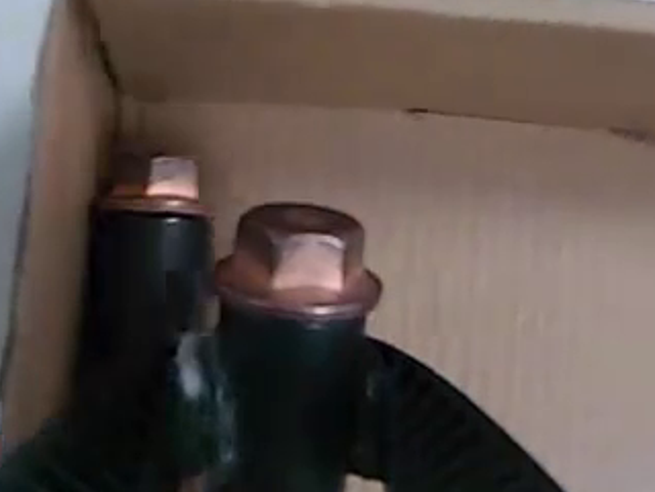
| the black sleeve @ (295, 326) to the cardboard box @ (502, 54) dist | 0.047m |
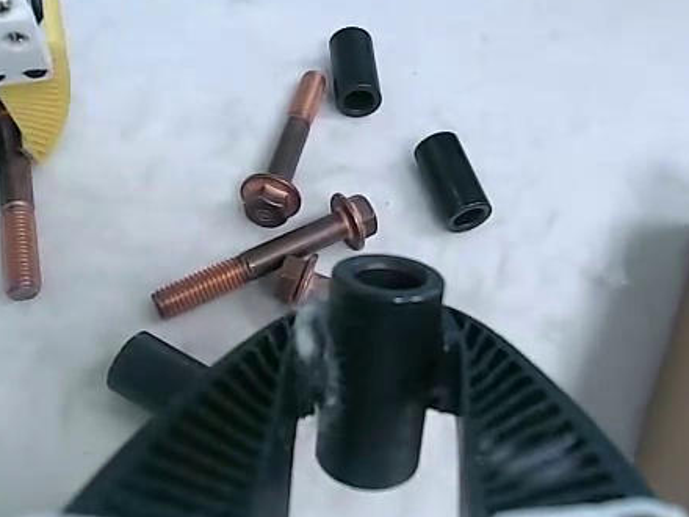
| the surface at (101, 138) to the upright black sleeve @ (373, 381) dist | 0.183m |
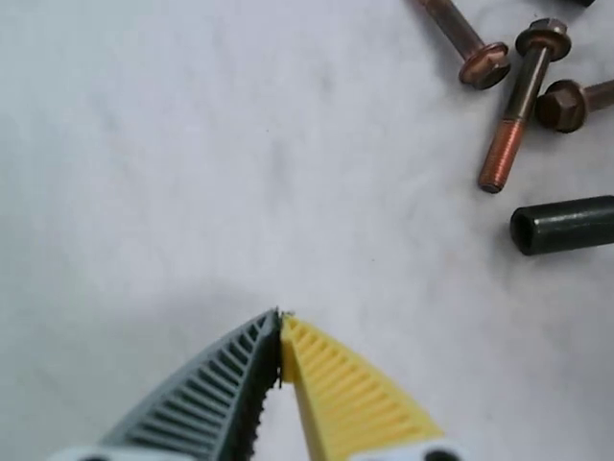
| the sleeve @ (561, 224) to the surface at (63, 434) dist | 0.185m |
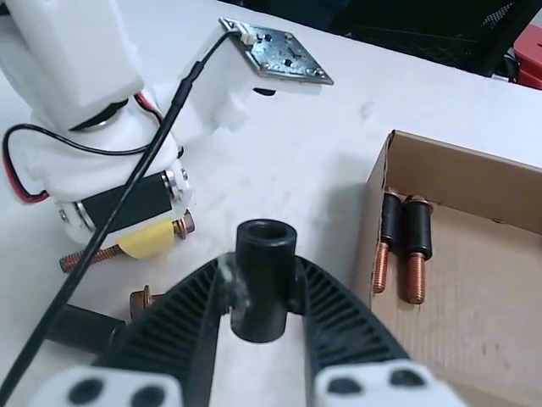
| the surface at (264, 326) to the upright black sleeve @ (264, 281) dist | 0.017m |
